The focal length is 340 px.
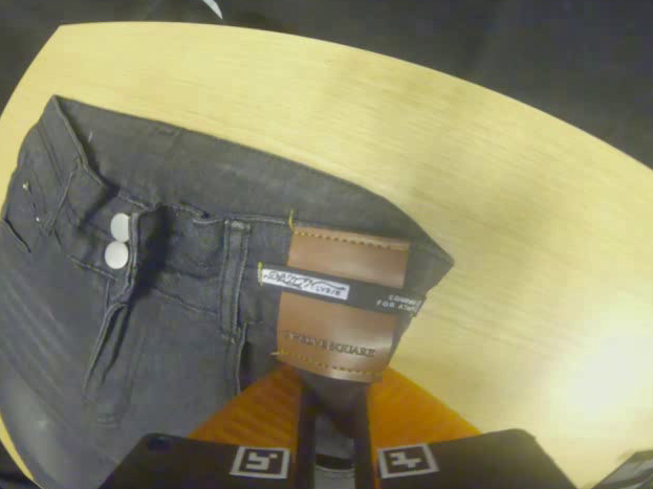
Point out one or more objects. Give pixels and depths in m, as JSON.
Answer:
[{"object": "waist", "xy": [207, 227], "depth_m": 0.140}, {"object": "dark grey denim jeans", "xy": [134, 296], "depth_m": 0.149}]

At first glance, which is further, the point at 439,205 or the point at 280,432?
the point at 439,205

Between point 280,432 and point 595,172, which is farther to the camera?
point 595,172

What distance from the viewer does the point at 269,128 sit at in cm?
15.0

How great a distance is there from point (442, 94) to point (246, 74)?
0.10 m

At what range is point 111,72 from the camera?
7.05 inches

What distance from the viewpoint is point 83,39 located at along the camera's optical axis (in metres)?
0.20

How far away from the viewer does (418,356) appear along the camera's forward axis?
0.13 meters

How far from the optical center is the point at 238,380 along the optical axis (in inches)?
5.23

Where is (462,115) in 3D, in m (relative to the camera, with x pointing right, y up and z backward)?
(0.061, 0.065, -0.132)

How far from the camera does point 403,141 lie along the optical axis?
0.450 feet

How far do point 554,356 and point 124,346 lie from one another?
0.701ft

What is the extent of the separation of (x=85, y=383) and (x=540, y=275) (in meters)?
0.26

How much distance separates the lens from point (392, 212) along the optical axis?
0.438ft

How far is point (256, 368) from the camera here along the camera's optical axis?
0.13m

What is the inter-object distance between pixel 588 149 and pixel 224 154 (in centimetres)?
17.5

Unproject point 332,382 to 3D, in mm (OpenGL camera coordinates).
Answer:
(2, -58, -115)

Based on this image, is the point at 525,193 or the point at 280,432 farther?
the point at 525,193
